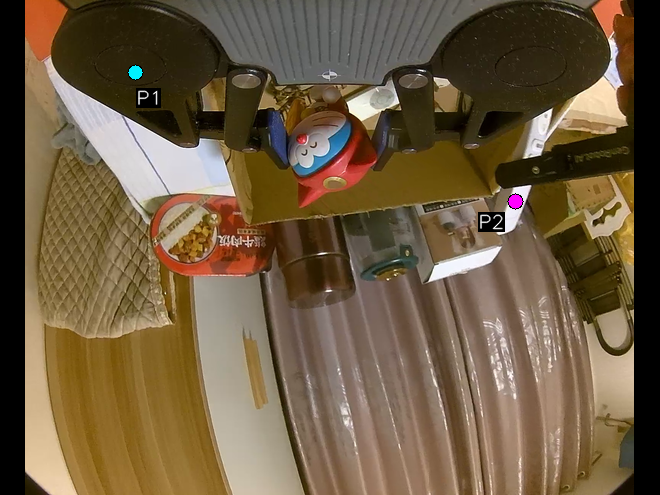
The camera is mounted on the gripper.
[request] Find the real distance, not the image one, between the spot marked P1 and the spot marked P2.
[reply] About 235 millimeters
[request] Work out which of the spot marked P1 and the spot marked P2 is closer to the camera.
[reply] The spot marked P1
